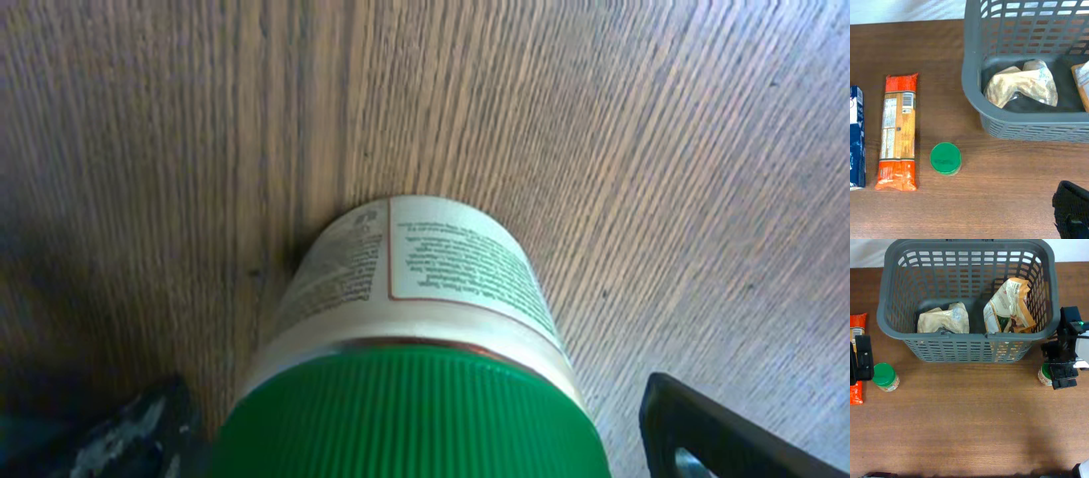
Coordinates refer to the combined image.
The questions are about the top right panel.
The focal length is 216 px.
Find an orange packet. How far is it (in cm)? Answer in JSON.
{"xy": [898, 141], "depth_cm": 53.0}
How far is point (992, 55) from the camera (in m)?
0.562
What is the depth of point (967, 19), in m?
0.318
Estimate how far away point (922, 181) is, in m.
0.522
